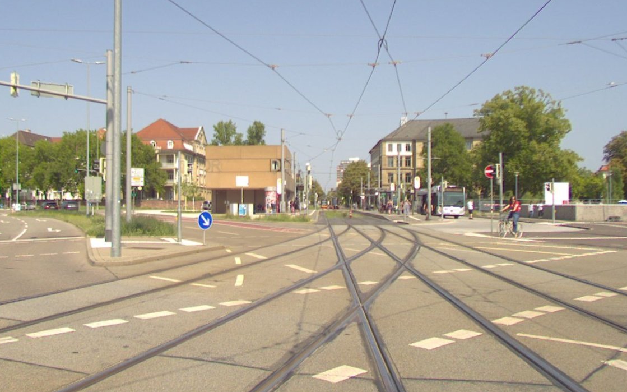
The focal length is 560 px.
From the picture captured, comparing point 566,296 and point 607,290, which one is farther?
point 607,290

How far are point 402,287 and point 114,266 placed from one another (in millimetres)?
6824

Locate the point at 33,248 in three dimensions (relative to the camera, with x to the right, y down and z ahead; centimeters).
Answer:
(-1123, 207, 2124)

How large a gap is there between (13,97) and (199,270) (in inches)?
448

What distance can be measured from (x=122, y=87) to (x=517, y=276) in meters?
10.4

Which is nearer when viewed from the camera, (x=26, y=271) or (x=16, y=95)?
(x=26, y=271)

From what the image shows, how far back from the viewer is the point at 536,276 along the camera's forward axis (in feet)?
42.3

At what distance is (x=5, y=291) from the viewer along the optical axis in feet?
32.9

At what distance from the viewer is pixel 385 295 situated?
9.94 metres

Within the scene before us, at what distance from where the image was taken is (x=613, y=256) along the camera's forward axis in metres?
18.3

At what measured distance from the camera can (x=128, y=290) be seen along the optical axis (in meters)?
9.80

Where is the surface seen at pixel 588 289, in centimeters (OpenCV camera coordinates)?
(497, 166, 1104)

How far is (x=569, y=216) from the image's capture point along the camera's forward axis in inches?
2017

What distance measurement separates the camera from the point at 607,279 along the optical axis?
41.6ft

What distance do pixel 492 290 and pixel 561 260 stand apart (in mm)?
7268

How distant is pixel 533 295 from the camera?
1028 centimetres

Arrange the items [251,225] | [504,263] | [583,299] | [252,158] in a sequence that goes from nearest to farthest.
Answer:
1. [583,299]
2. [504,263]
3. [251,225]
4. [252,158]

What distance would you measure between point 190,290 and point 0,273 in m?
6.32

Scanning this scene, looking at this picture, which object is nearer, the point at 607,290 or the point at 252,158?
the point at 607,290

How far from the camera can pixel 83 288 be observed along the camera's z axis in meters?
10.2

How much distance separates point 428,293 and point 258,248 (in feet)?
40.0

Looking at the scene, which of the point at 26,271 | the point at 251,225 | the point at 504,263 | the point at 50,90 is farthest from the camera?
the point at 251,225

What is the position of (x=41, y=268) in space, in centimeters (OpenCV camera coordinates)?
(-722, 188, 1404)
